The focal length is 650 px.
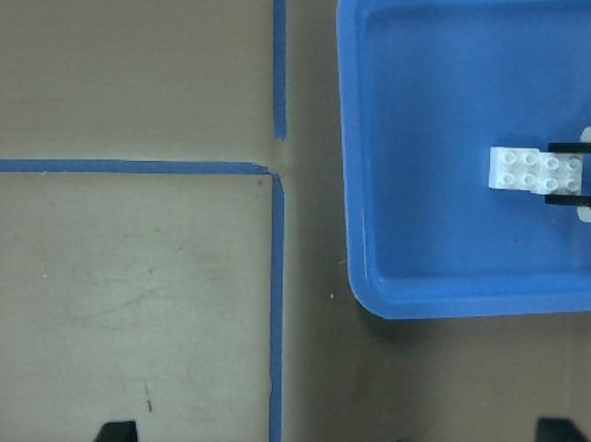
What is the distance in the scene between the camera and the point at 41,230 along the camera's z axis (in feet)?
1.704

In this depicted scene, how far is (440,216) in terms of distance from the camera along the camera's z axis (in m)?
0.523

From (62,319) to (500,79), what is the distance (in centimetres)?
40.0

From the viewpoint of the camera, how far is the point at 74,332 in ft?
1.733

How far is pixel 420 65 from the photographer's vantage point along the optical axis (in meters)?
0.510

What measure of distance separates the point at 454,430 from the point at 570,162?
0.772 ft

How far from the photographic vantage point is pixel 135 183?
517 millimetres

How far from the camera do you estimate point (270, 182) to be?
51.9cm

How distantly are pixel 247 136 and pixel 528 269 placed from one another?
0.823ft

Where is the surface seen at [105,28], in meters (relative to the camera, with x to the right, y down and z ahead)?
(-0.149, -0.152, 0.504)

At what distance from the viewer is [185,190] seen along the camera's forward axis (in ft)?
1.700

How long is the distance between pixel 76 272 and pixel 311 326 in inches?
7.67

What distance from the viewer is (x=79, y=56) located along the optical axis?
1.659 feet

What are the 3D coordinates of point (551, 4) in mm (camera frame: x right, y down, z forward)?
(201, -170, 505)

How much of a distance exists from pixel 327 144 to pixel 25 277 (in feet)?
0.868

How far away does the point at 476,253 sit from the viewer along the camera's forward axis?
1.728 feet

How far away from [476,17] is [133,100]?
278 millimetres

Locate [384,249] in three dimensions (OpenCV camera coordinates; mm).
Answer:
(72, 23, 525)
